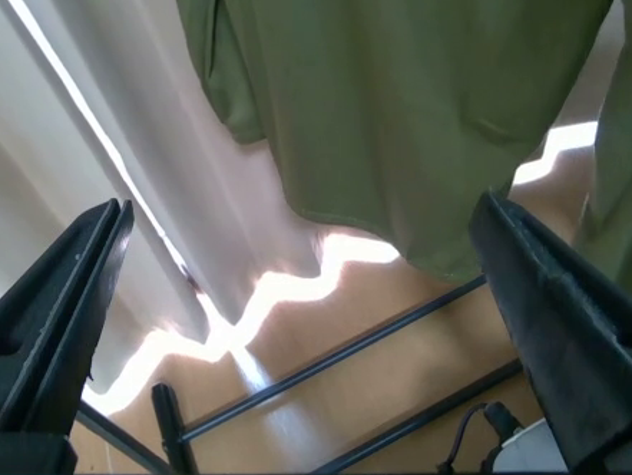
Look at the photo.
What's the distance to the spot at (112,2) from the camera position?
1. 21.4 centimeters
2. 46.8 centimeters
2.
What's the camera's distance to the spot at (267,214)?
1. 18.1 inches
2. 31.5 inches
2.
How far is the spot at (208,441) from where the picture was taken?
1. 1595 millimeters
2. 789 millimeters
2.
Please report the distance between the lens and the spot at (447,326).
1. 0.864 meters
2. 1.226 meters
1.
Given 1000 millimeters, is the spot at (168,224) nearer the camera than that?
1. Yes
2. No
1.
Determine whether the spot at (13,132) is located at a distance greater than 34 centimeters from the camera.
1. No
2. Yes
2.
